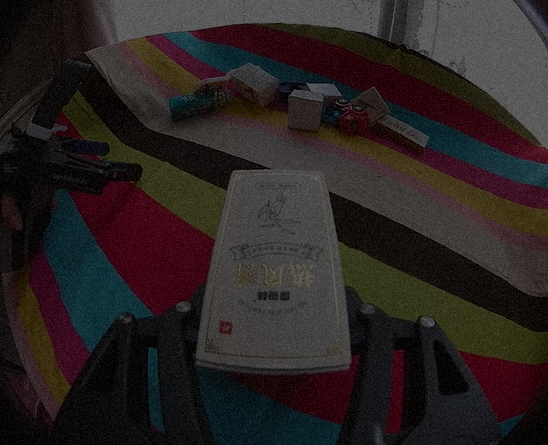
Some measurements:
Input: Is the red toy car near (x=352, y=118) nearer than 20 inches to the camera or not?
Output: yes
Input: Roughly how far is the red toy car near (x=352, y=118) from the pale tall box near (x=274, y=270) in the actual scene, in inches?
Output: roughly 8.6 inches
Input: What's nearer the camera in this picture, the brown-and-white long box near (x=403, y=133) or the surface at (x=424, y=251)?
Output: the surface at (x=424, y=251)
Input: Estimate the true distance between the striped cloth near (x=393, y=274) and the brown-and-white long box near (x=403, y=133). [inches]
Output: roughly 7.9 inches
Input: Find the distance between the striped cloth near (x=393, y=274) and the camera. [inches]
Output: roughly 4.8 inches
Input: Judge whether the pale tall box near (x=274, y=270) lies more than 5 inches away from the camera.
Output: no
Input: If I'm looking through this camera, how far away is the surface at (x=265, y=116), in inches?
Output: roughly 10.5 inches
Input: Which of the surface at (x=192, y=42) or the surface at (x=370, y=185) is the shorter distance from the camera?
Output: the surface at (x=370, y=185)
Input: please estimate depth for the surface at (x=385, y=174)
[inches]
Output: roughly 7.5 inches
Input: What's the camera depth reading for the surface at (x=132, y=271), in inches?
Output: roughly 4.6 inches
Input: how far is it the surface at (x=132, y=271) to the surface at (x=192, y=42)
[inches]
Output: roughly 17.3 inches
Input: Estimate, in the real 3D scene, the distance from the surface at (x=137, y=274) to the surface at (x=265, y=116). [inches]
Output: roughly 9.5 inches
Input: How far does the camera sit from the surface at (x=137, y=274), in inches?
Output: roughly 4.6 inches
